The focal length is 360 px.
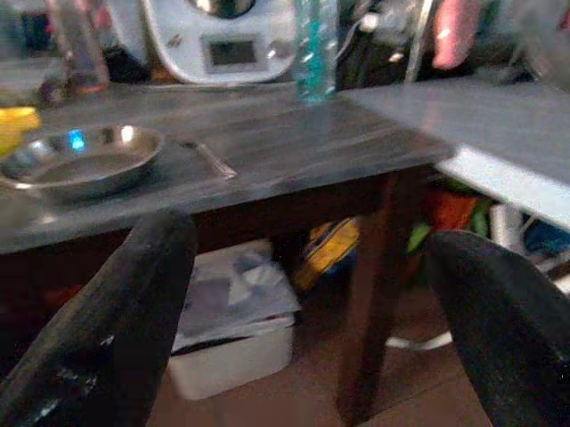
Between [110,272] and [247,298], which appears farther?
[247,298]

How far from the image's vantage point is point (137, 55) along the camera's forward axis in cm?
80.7

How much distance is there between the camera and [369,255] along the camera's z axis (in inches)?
22.33

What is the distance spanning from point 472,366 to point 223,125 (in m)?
0.497

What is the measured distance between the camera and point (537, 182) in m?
0.379

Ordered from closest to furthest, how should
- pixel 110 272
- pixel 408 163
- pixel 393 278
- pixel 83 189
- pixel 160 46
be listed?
1. pixel 110 272
2. pixel 83 189
3. pixel 408 163
4. pixel 393 278
5. pixel 160 46

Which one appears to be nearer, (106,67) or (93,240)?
(93,240)

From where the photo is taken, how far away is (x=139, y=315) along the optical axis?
0.065 m

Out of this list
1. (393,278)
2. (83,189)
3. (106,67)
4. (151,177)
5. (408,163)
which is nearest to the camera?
(83,189)

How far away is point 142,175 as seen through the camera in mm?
369

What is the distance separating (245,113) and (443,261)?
1.737 ft

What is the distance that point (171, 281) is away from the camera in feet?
0.262

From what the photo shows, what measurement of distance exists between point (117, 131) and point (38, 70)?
0.332 m

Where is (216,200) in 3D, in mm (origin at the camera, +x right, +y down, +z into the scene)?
(-69, -9, 359)

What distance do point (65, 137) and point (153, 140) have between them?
4.03 inches

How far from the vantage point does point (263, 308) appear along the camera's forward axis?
830mm

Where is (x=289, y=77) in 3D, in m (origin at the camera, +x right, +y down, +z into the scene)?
(0.007, -0.272, 0.739)

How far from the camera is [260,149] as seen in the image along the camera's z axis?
0.450 meters

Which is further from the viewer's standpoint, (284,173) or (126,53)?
(126,53)

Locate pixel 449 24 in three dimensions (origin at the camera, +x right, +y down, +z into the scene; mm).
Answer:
(306, -348, 673)

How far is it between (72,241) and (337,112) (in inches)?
16.62

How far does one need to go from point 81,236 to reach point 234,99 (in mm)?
414

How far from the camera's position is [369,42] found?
0.883 metres
